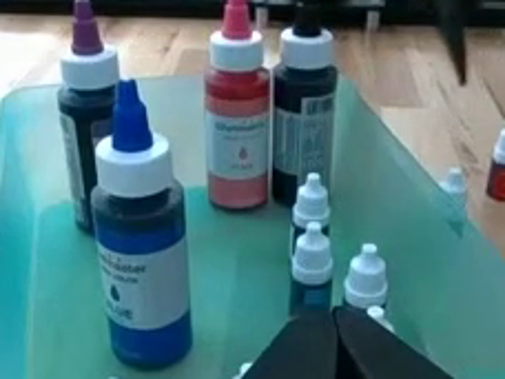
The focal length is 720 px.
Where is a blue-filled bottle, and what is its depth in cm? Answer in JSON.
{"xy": [142, 236], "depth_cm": 25.7}
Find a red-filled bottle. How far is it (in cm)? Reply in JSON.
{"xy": [238, 118], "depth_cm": 37.3}
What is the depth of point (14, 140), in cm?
37.5
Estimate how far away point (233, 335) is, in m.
0.32
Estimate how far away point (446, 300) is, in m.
0.29
